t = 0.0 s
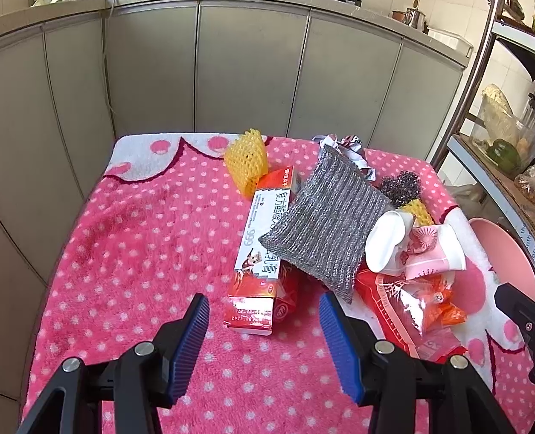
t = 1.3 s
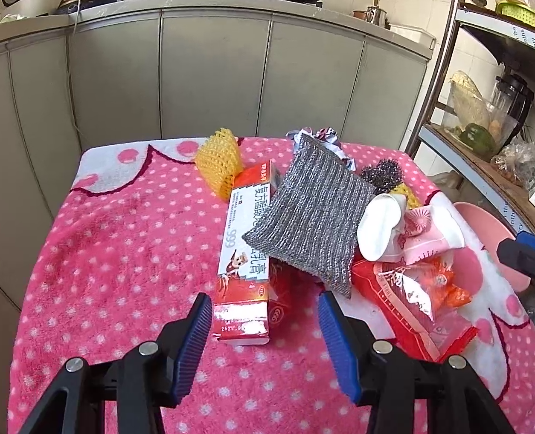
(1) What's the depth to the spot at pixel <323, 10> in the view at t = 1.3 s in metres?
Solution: 0.738 m
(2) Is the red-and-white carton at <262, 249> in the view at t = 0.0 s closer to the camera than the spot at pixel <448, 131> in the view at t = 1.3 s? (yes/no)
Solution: yes
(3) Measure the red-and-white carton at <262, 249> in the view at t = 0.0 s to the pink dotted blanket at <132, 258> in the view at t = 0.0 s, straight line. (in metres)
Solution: 0.118 m
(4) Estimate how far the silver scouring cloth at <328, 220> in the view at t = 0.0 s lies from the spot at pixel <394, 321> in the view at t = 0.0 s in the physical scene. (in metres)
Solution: 0.101 m
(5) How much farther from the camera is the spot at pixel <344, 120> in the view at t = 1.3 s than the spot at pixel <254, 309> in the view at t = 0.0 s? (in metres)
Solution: 0.924 m
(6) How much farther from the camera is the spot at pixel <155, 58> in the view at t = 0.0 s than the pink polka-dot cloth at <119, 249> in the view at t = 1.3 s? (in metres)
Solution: 0.600 m
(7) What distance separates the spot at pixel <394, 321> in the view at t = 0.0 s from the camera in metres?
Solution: 0.174 m
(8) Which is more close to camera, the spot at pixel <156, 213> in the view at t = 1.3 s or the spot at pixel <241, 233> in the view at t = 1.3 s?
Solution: the spot at pixel <241, 233> in the view at t = 1.3 s
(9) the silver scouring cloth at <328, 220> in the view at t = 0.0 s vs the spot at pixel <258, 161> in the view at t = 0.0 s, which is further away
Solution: the spot at pixel <258, 161> in the view at t = 0.0 s
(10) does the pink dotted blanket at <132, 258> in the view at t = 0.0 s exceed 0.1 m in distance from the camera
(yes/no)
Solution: yes
